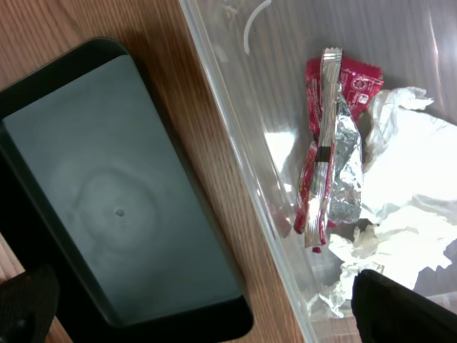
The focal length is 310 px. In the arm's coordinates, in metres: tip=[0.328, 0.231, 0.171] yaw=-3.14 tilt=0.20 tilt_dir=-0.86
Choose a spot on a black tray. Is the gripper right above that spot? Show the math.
Black tray: at (215, 323)
Going straight down, the gripper lands at: (232, 150)
Offset right in the image ≈ -0.008 m
Offset up in the image ≈ -0.173 m
Image right, in the arm's axes = (cos(yaw), sin(yaw)) = (cos(-3.14), sin(-3.14)) = (-1.000, -0.002)
Image up, in the arm's axes = (-sin(yaw), cos(yaw)) = (0.002, -1.000)
Move = offset right × image right + offset up × image up = -0.008 × (-1.000, -0.002) + (-0.173) × (0.002, -1.000) = (0.008, 0.173) m
New position = tip + move = (0.328, 0.231) + (0.008, 0.173) = (0.336, 0.404) m
Distance to move = √(0.008² + 0.173²) = 0.173 m
Lined up (within 0.02 m)? 0.173 ≥ 0.02, so no
